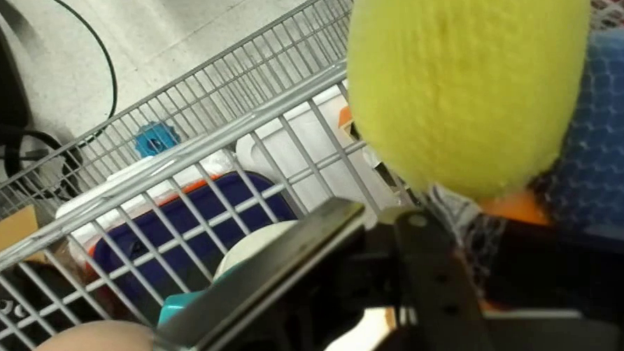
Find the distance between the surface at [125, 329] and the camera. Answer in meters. Roughly 0.347 m.
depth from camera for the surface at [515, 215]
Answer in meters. Roughly 0.142 m.
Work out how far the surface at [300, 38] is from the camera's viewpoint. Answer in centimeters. Roughly 89.1 cm.
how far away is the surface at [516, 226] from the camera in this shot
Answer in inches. Roughly 4.7 in.
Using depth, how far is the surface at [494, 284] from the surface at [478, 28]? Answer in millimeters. Roughly 63 mm.
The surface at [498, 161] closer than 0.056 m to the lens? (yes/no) No.
